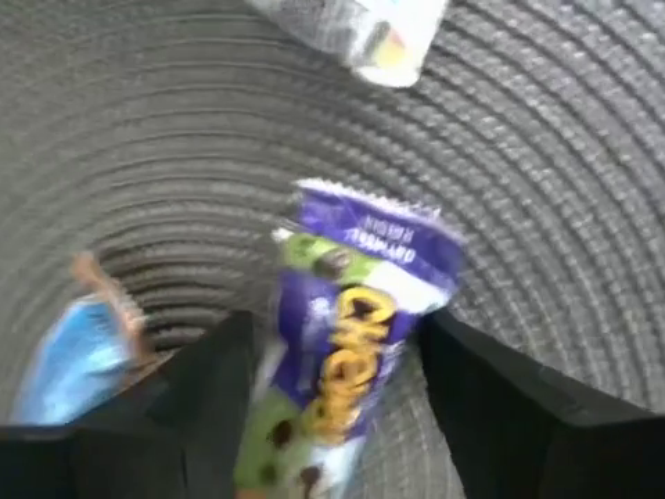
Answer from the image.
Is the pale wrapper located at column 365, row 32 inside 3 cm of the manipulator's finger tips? Nope
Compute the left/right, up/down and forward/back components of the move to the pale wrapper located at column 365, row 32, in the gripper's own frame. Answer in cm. 0.4 cm to the right, 6.6 cm up, 0.9 cm forward
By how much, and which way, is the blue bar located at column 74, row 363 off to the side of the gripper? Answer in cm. 6.5 cm to the left
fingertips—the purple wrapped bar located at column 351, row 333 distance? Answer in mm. Roughly 17 mm
